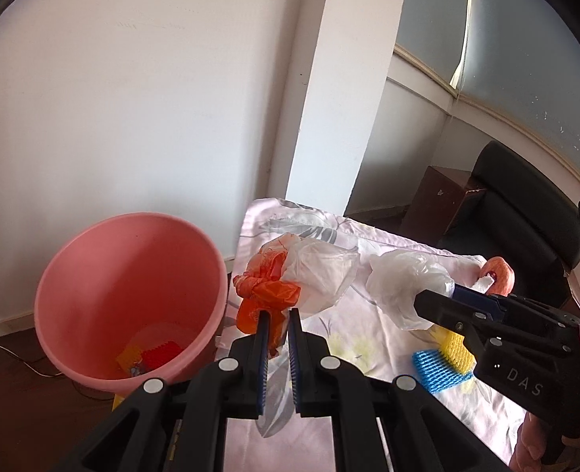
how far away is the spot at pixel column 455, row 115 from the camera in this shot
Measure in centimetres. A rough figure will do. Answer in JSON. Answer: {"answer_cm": 115}
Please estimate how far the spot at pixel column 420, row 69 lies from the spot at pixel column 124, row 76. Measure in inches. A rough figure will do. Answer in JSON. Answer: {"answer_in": 46}
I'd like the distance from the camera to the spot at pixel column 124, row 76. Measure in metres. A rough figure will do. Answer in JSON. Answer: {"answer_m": 0.35}
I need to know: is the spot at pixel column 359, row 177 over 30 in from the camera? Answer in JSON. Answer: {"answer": true}
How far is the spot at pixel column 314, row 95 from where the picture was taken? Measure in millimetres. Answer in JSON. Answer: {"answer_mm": 525}
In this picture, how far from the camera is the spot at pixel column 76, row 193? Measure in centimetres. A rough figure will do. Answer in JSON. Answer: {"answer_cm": 43}
